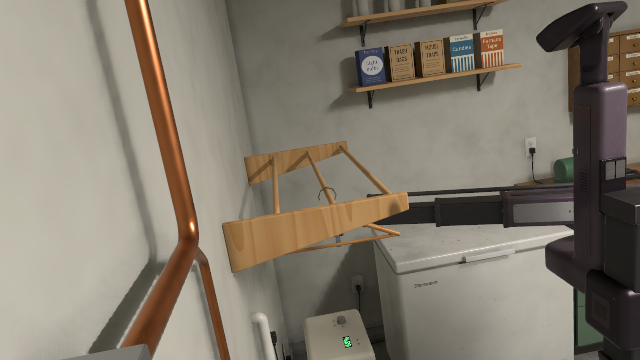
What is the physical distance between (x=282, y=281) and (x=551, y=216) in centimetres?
178.9

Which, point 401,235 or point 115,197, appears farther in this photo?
point 401,235

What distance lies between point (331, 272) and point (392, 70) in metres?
1.287

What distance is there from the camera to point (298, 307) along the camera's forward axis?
282.1 centimetres

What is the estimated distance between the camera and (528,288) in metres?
2.175

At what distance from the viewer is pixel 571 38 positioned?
1.074 meters

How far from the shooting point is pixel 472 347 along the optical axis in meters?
2.218

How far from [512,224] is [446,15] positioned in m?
1.563

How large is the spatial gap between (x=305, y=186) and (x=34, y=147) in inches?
91.80

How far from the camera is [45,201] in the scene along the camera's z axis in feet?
1.048

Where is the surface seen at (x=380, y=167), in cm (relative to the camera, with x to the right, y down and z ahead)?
(36.6, -7.6, 266.9)

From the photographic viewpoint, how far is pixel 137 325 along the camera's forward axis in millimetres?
325

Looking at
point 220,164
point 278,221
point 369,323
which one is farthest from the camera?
point 369,323

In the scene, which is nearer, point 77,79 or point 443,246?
point 77,79

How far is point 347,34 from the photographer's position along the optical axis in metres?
2.472

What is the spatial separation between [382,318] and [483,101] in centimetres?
151.9

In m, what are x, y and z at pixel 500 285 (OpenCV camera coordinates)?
(0.882, 0.515, 2.154)

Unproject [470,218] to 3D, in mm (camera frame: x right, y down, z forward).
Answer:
(484, 124, 1418)

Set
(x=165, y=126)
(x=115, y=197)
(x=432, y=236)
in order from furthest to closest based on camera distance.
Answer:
1. (x=432, y=236)
2. (x=165, y=126)
3. (x=115, y=197)

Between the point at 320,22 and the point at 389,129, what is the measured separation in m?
0.727

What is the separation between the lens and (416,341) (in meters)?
2.174

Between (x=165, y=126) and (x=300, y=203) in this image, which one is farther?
(x=300, y=203)

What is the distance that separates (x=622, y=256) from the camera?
1.073 metres
